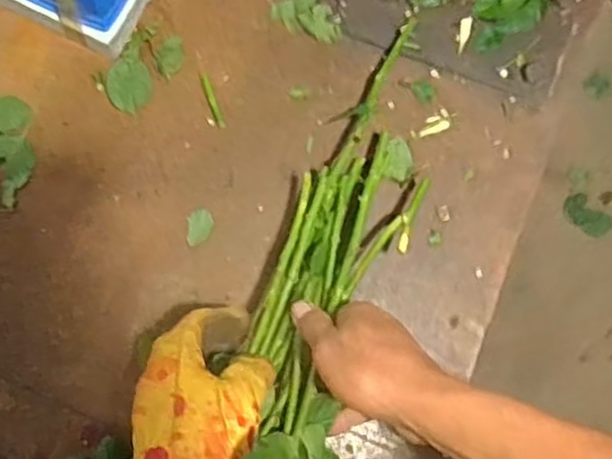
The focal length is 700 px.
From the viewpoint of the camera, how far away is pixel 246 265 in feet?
1.86

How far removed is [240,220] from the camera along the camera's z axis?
0.57 meters

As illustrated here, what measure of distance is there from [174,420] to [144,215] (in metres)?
0.19

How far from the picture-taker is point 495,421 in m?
0.40

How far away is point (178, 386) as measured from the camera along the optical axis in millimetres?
437

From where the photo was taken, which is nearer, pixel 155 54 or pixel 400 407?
pixel 400 407

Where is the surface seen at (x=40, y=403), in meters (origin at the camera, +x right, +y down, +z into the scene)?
(-0.210, 0.139, 0.526)

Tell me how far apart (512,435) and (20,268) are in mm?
376

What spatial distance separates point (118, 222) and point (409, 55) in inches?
10.81

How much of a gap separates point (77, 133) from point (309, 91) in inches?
7.70

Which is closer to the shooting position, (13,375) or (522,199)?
(13,375)

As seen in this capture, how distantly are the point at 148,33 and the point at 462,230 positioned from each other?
303 millimetres

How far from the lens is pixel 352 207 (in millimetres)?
560

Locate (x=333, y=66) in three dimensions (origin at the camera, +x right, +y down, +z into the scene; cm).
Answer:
(1.9, -13.5, 59.7)

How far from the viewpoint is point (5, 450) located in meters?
0.52

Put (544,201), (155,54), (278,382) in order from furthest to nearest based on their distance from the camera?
(544,201), (155,54), (278,382)

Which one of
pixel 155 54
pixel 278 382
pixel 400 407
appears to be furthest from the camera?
pixel 155 54

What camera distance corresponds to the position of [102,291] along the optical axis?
0.55 m

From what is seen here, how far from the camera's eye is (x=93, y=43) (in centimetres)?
56.2

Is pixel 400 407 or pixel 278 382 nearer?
pixel 400 407

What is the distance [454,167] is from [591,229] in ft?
2.80

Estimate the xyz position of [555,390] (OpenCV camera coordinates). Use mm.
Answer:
(418, 280, 1322)

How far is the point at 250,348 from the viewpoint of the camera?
0.52 m
